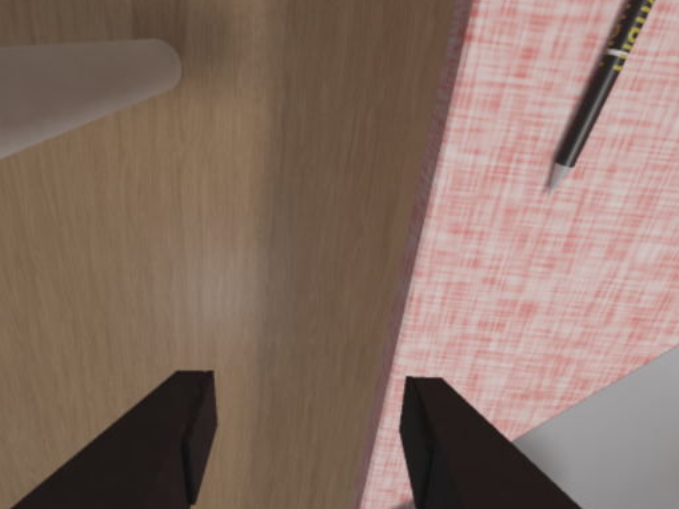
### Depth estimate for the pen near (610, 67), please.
That's 19 cm.

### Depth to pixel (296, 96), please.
It's 94 cm away.

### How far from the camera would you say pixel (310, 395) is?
125 cm.

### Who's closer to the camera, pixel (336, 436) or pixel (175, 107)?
The nearer one is pixel (175, 107).

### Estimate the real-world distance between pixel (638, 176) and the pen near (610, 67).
Roughly 5 cm in a straight line.

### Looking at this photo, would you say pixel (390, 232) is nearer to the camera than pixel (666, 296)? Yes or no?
no

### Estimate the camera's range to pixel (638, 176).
21 cm, roughly.

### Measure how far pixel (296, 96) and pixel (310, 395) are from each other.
Somewhere around 75 cm.

